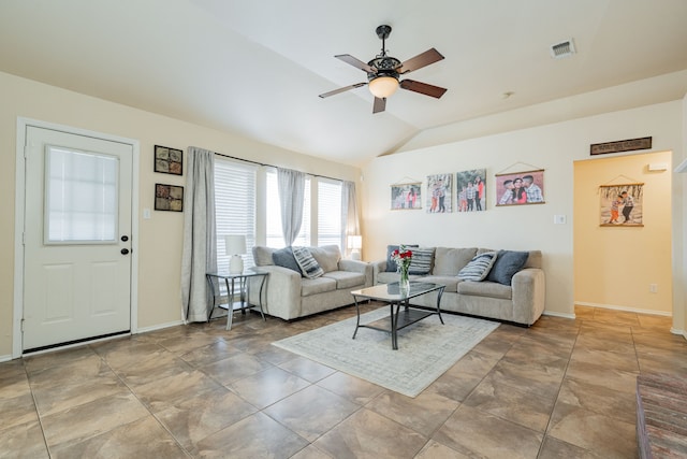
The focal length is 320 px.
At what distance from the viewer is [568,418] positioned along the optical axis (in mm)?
1950

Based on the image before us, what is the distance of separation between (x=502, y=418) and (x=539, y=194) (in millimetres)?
3550

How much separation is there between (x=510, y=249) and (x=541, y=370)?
2427mm

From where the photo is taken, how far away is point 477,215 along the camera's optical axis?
16.6ft

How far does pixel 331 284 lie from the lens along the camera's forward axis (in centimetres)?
447

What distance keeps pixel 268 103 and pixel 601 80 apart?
13.9 ft

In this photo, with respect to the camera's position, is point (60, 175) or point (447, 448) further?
point (60, 175)

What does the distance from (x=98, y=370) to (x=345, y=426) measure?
2.22 meters

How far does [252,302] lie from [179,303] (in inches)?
36.3

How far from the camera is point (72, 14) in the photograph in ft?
8.27

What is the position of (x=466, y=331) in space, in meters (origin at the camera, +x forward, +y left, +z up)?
(3.63, -1.42, -1.17)

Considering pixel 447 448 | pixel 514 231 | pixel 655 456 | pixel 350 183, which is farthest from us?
pixel 350 183

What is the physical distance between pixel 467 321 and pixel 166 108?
4.48 metres

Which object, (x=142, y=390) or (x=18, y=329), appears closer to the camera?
(x=142, y=390)

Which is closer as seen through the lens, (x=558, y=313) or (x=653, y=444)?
(x=653, y=444)

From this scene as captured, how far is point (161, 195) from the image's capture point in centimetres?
378

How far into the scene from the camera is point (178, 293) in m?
3.94

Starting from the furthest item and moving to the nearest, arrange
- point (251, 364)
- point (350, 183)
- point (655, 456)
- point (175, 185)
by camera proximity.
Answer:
point (350, 183), point (175, 185), point (251, 364), point (655, 456)

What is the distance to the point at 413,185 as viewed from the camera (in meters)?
5.80

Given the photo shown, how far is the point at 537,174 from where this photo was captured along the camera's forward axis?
4531mm

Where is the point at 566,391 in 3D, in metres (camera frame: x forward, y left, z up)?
(2.28, -1.61, -1.17)

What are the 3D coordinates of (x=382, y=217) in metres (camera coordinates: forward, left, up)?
(6.25, -0.78, 0.23)

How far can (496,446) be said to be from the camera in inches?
66.7
